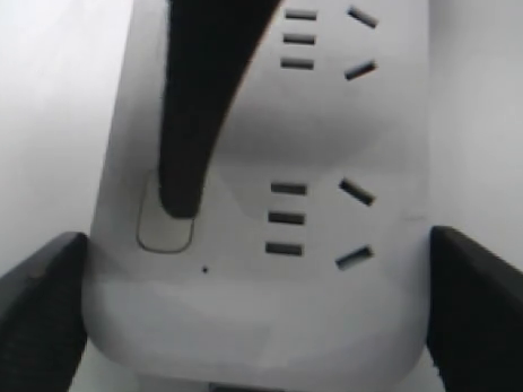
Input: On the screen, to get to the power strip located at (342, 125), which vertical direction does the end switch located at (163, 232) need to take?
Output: up
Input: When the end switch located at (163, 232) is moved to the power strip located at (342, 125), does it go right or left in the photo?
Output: right
